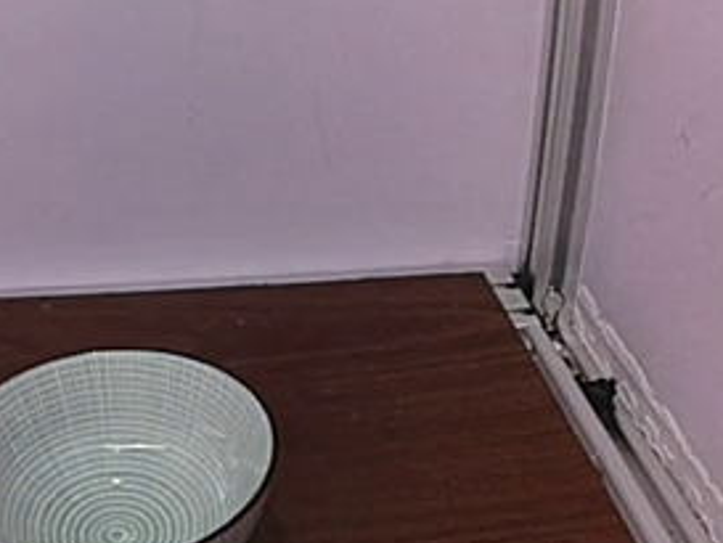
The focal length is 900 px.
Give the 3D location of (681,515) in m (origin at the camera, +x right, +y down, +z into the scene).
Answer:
(0.149, 0.114, 0.390)

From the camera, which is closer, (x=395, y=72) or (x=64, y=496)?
(x=64, y=496)

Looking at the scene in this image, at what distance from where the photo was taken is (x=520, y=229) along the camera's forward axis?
0.537 metres

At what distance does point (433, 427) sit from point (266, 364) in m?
0.089

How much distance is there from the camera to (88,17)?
435 millimetres

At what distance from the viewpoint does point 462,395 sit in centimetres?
41.5

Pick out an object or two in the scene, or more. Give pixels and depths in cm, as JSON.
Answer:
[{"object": "pale striped bowl", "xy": [109, 472], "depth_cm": 31.3}]

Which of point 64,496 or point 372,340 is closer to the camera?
point 64,496

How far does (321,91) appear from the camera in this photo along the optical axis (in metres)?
0.477

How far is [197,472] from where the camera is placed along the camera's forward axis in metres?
0.312

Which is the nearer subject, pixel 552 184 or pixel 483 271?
pixel 552 184

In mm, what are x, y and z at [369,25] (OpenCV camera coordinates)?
(4, -130, 464)

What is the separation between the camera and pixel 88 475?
310 mm

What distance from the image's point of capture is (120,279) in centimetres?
50.7

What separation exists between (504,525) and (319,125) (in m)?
0.244

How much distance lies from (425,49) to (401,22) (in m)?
0.020

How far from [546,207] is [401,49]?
0.127 meters

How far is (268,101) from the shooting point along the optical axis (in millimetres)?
475
